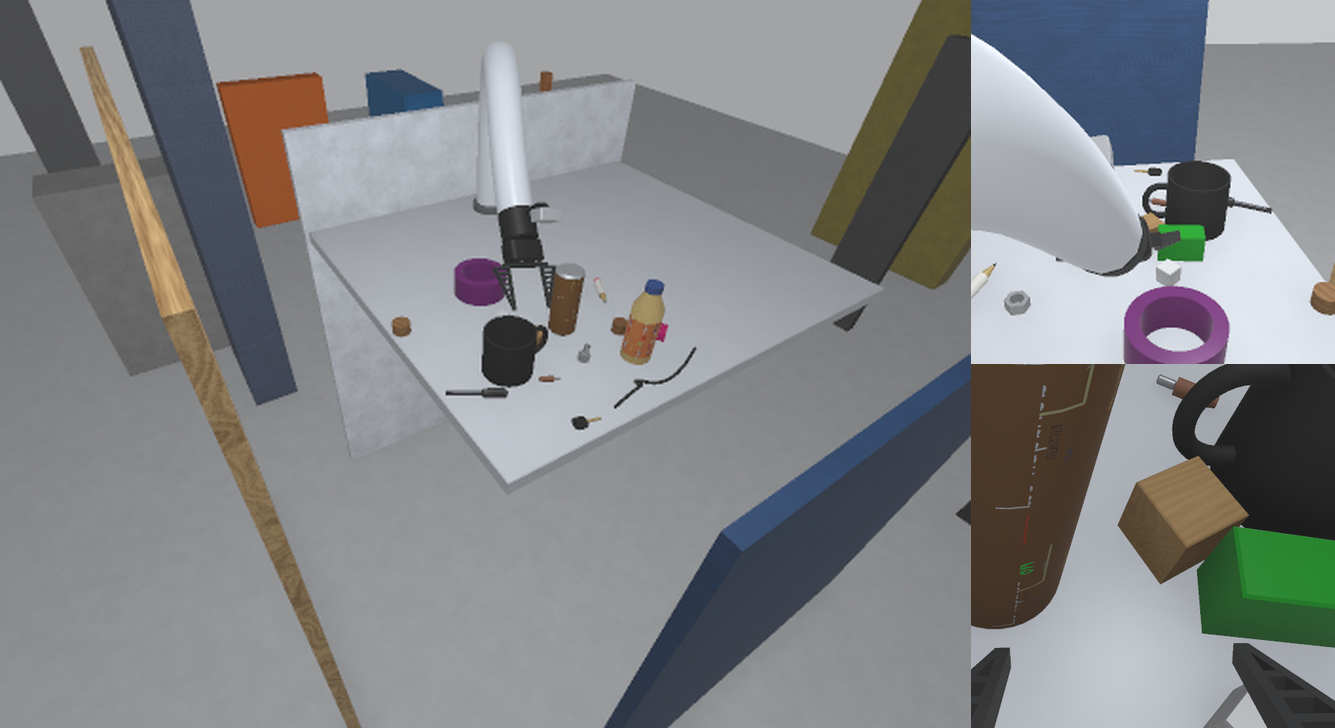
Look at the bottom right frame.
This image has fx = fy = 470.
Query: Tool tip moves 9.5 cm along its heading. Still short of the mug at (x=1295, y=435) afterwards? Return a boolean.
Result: False
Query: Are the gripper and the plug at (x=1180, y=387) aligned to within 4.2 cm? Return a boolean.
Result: False
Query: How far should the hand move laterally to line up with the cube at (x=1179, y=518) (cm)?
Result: 2.5 right
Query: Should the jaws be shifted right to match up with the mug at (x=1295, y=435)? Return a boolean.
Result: True
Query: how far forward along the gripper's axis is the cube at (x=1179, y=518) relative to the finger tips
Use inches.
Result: 1.6
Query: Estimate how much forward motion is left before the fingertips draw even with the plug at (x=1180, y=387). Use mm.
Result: 137
